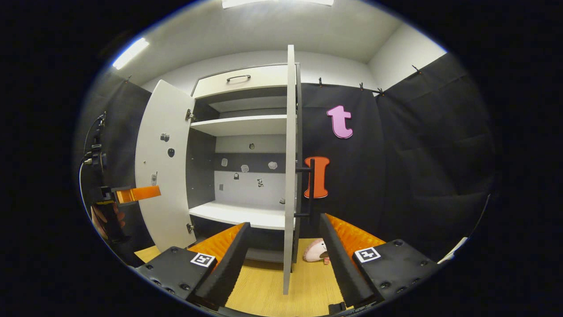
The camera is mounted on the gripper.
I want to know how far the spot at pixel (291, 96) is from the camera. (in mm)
241
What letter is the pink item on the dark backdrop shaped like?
It is shaped like a lowercase letter t.
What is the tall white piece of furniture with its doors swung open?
It is a cabinet with shelves inside.
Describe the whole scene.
A wide-angle view shows a white and grey cabinet with its doors open and mostly bare shelves, standing in front of dark curtains. Colourful letter shapes are to its right, and a pinkish object sits low on the light wooden surface. Black gripper fingers with orange pads and printed square markers reach in from the bottom.
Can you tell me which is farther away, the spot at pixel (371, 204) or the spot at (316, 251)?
spot at pixel (371, 204)
